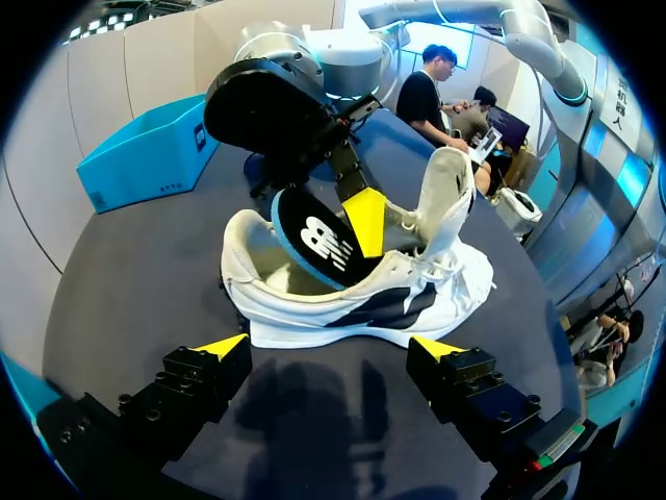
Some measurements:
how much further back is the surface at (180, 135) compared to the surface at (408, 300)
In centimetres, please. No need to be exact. by 10 cm
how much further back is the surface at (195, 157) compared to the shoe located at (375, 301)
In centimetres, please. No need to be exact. by 19 cm
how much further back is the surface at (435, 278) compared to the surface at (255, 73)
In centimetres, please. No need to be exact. by 6 cm
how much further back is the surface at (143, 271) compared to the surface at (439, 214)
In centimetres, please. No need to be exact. by 8 cm
